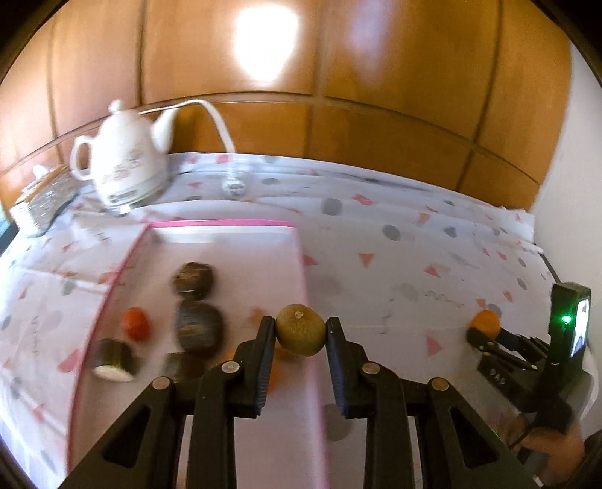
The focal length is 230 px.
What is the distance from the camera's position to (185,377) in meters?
0.126

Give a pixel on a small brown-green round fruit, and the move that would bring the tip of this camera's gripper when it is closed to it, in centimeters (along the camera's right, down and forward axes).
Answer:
[300, 329], offset (0.1, -0.2, -2.2)

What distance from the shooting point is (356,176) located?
1.458 feet

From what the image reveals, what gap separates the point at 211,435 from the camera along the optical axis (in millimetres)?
46

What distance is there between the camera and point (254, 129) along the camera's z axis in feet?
1.299

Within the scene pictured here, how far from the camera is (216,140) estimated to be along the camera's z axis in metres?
0.406

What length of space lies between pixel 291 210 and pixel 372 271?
0.460ft

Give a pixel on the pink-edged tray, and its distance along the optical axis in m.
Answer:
[222,223], 0.255 m

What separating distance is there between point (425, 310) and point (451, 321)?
1.55 inches

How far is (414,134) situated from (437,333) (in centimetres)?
40.0

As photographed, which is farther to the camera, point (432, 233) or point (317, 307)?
point (432, 233)

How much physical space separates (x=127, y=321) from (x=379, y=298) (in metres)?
0.246

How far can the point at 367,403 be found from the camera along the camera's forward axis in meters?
0.065

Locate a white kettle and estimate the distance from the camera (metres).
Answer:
[124, 166], 0.261 metres

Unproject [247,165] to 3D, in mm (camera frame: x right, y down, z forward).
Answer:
(-99, -184, 407)

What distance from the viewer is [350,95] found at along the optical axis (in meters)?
0.345

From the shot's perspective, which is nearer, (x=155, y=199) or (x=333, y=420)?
(x=333, y=420)

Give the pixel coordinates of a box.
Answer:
(41, 199)

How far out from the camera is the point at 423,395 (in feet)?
0.210

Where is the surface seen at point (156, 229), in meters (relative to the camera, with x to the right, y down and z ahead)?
(-0.175, -0.040, 0.243)

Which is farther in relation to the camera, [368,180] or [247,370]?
[368,180]
